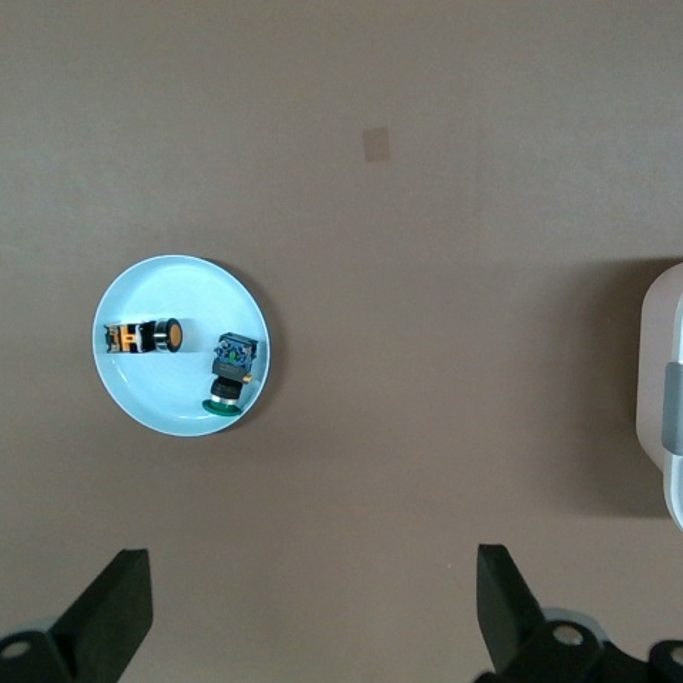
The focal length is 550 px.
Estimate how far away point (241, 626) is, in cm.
62.0
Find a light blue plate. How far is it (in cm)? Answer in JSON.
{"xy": [158, 388], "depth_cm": 57.8}
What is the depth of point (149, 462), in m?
0.60
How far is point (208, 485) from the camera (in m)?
0.59
